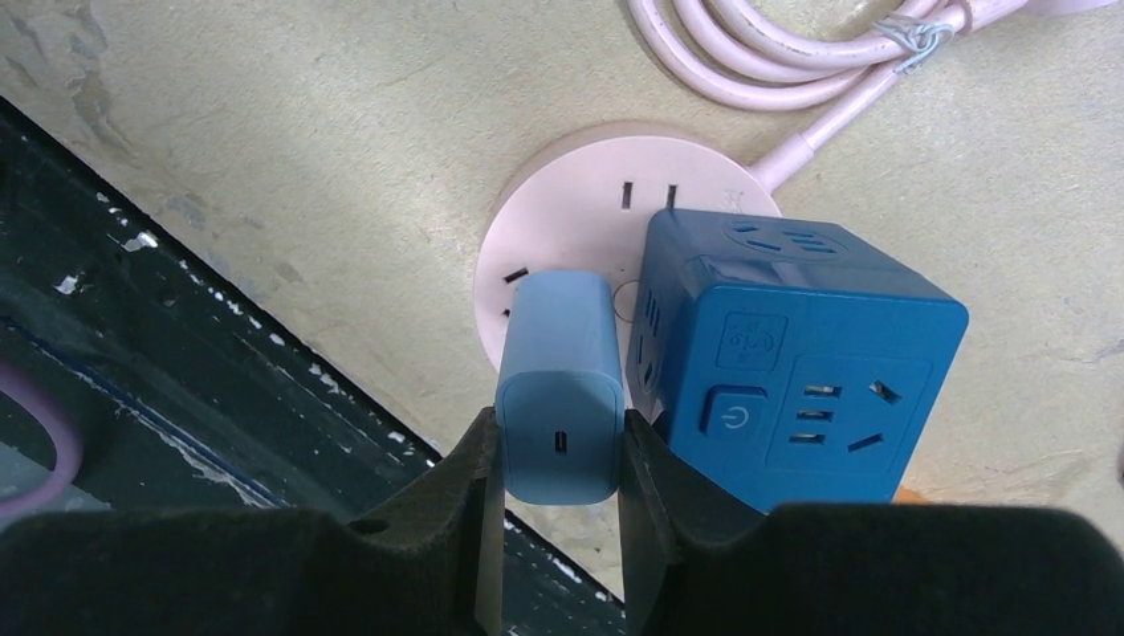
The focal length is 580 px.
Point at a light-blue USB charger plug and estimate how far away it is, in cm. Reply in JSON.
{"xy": [560, 391], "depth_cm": 12.1}
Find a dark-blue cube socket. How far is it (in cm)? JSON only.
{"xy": [798, 334], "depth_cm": 11.8}
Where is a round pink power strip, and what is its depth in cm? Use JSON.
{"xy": [618, 171], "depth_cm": 16.1}
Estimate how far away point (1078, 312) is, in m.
0.218
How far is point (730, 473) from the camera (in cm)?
13.3
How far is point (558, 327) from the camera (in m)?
0.134
